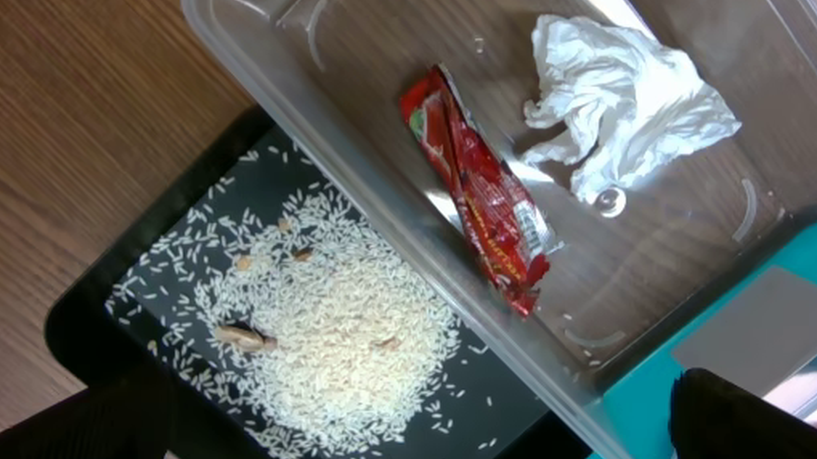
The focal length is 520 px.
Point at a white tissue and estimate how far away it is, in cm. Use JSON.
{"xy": [625, 90], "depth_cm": 24.5}
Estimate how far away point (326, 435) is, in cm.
33.4
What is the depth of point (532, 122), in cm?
28.7
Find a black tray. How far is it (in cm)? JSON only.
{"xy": [105, 334], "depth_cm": 30.5}
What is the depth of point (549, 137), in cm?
30.6
